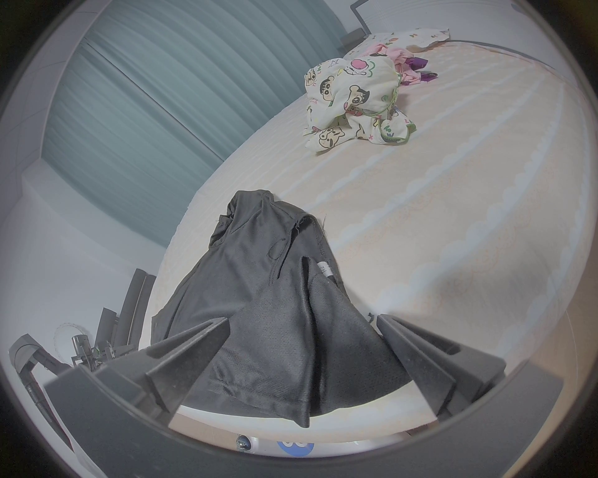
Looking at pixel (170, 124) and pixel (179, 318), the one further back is pixel (170, 124).
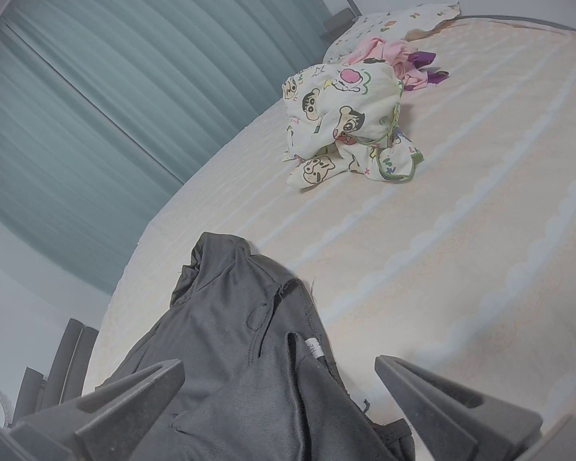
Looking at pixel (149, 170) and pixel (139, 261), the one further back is pixel (149, 170).
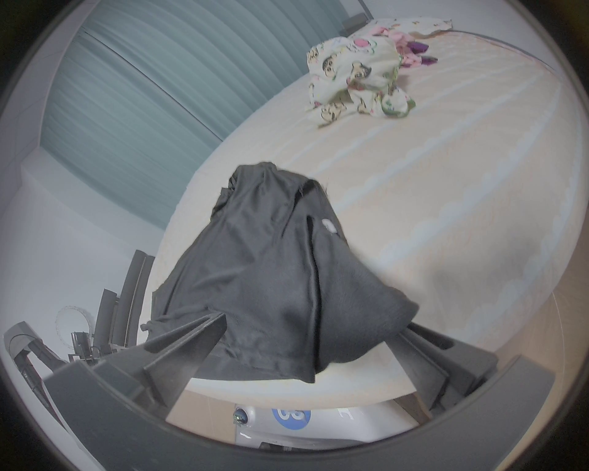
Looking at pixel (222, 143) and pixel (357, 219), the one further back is pixel (222, 143).
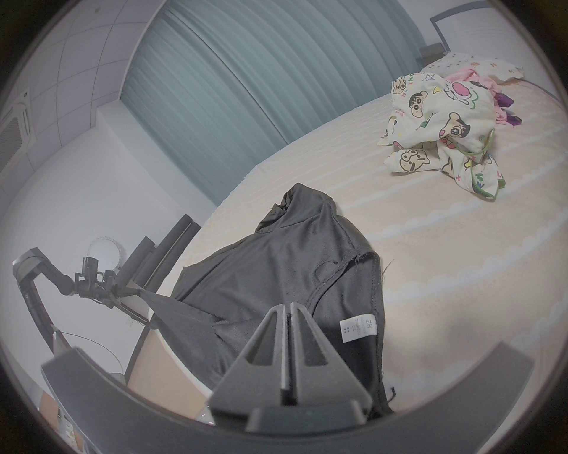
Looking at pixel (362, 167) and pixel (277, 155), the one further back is pixel (277, 155).
